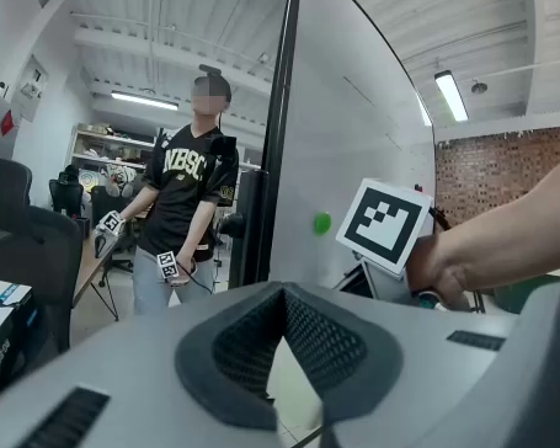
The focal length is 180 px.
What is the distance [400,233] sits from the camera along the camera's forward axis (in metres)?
0.14

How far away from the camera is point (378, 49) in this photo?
14.58 inches

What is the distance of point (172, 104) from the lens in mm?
2522

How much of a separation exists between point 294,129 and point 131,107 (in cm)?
467.6

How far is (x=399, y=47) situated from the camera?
4.435 ft

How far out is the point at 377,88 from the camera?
360 mm

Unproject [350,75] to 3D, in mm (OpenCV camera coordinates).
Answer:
(143, -292, 284)

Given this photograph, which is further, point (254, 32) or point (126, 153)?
point (126, 153)

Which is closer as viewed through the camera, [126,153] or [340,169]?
[340,169]

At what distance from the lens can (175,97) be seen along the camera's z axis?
116.54 inches

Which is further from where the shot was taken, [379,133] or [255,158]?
[255,158]

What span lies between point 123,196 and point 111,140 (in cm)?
227.4

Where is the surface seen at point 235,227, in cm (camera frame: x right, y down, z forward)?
(-4.6, 0.4, 19.1)

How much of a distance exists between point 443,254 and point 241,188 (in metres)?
0.21

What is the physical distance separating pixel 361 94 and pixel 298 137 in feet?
0.78

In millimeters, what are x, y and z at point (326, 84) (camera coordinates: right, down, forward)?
(78, -228, 246)

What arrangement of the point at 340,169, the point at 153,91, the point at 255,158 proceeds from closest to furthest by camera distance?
1. the point at 340,169
2. the point at 153,91
3. the point at 255,158

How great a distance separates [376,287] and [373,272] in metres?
0.01

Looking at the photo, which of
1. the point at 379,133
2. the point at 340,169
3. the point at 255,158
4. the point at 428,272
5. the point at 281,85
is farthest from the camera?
the point at 255,158

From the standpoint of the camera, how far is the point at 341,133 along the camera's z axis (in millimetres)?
280

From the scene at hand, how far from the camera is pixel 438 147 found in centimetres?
281.8

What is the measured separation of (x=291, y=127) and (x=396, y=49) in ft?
8.78

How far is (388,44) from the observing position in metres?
0.43
